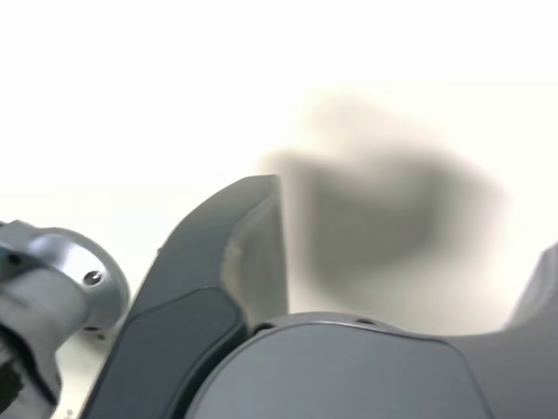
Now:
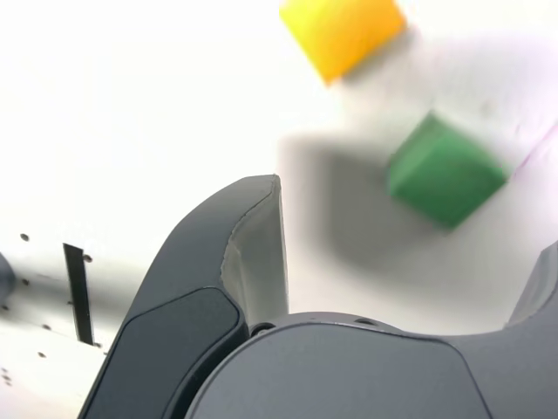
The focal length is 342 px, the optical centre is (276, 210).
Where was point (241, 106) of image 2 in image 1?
[509, 106]
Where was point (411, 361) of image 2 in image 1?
on the gripper
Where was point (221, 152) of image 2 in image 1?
[463, 158]
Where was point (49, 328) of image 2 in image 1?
hidden
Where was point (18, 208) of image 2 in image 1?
[164, 218]
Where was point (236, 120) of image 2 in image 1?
[497, 121]
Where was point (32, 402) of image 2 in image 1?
out of view
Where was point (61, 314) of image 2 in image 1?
hidden
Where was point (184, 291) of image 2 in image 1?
on the gripper
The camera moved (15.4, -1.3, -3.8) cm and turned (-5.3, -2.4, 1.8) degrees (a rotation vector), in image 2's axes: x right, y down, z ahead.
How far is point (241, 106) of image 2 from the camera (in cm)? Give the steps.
Same point in image 1: (509, 106)
Lens distortion: small
With the camera's turn undone = (509, 106) rotated by (5.3, 2.4, -1.8) degrees = (535, 58)
Disparity in x = 535 - 241 = 294 px
Pixels from centre = 535 - 276 = 259 px
Depth = (focal length * move right - pixels from centre * move ahead) / disparity = (342 * 15.4 - 259 * (-3.8)) / 294 = (5266.8 - (-984.2)) / 294 = 6251 / 294 = 21.3 cm
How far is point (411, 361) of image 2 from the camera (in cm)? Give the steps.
Same point in image 1: it moves with the camera, so can't triangulate
Depth: about 5.3 cm
